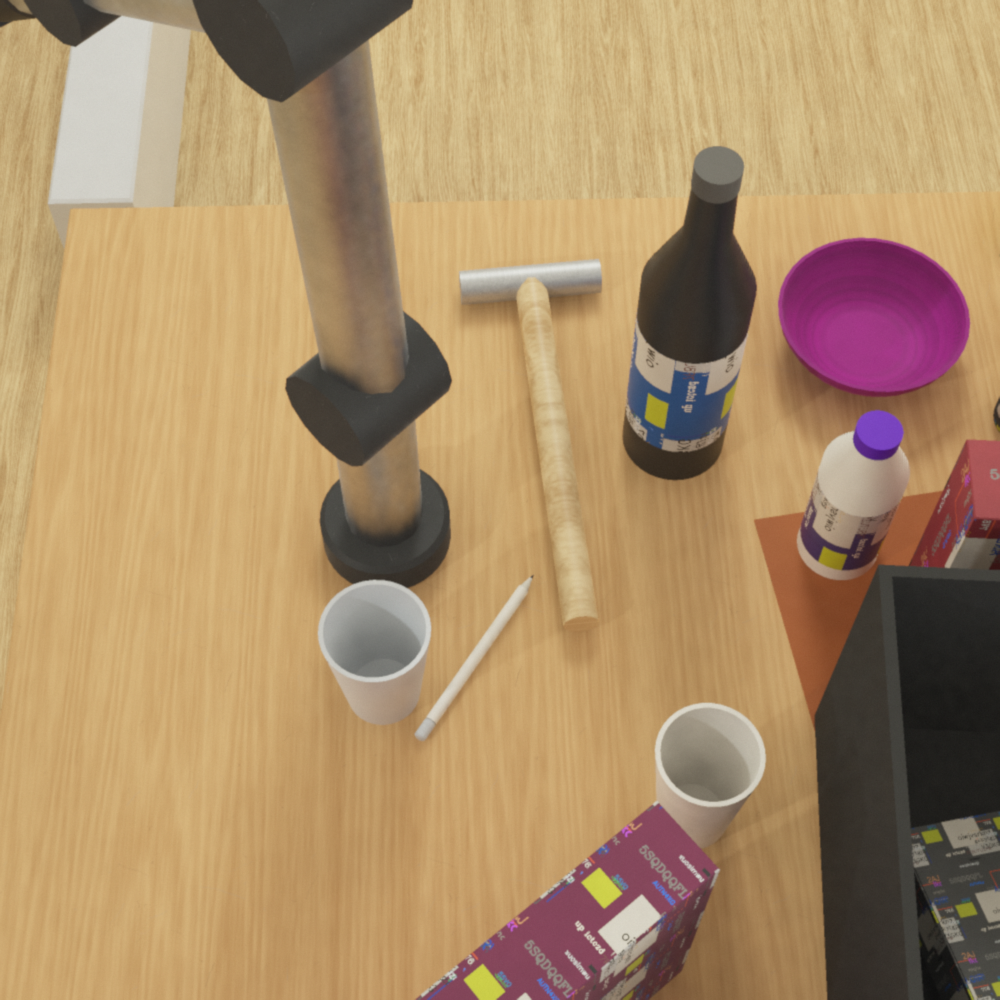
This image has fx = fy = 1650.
Work out how far the bottle at (854, 498) is from the spot at pixel (441, 53). Use inches.
64.0 inches

Using depth, how far is the bowl at (873, 316) from the pen at (472, 661), in inches?
16.9 inches

Estimate the distance that separates the cup at (377, 647) and the spot at pixel (974, 556). Use inches.
15.7 inches

How far is the bottle at (854, 498) from me, looking through this camera, in inches?
42.6 inches

Report the depth value at the cup at (377, 647). Use inches.
44.4 inches

Judging from the image, how far is the spot at pixel (56, 127) from the spot at pixel (139, 880), in inches?
65.0 inches

How far from the spot at pixel (295, 945) is the spot at pixel (361, 661), in inches?
7.7 inches

